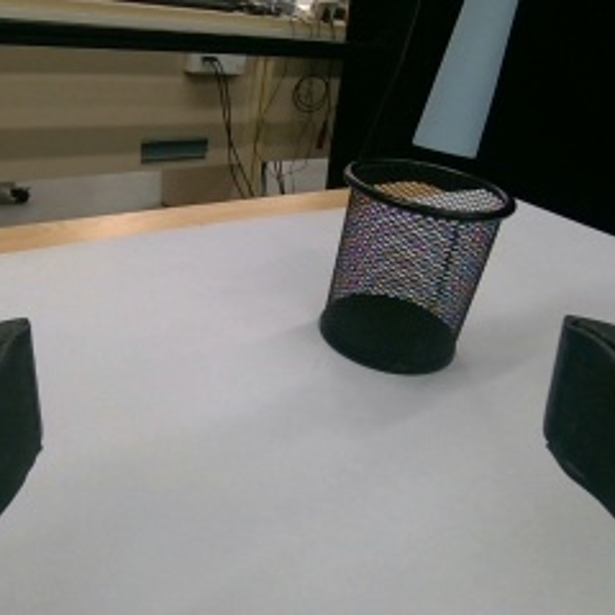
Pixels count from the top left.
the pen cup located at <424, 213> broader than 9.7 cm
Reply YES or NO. NO
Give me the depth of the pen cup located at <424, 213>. Estimated at 10.4 in.
